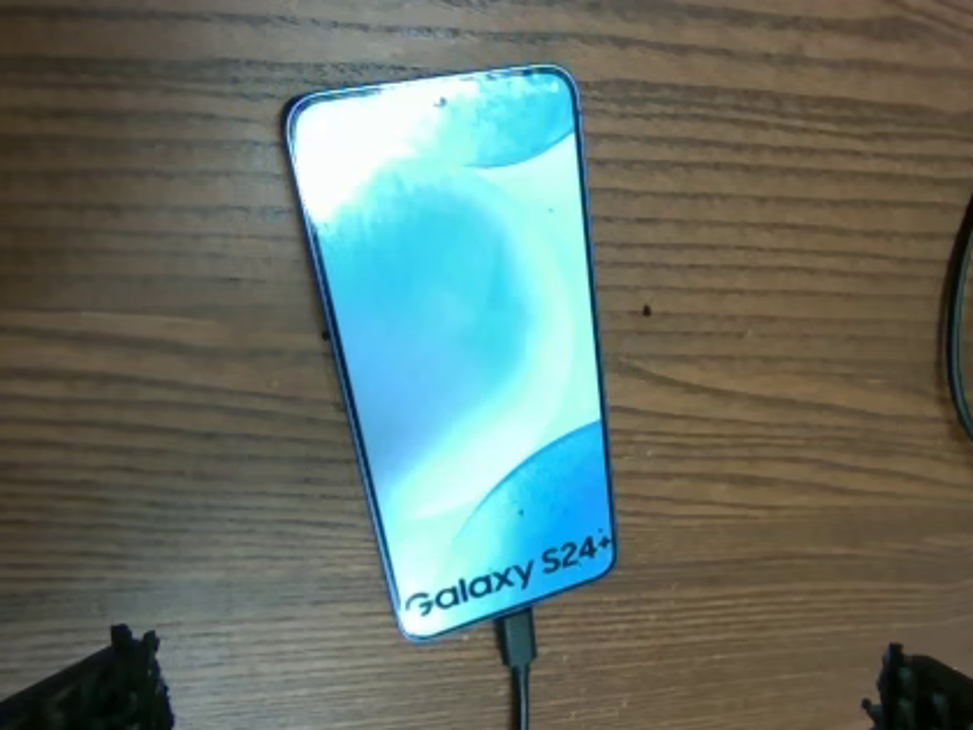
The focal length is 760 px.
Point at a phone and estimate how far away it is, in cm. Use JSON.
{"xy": [436, 161], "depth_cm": 18.8}
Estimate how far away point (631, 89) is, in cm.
21.1
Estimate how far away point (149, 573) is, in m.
0.20
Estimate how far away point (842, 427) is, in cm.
28.7
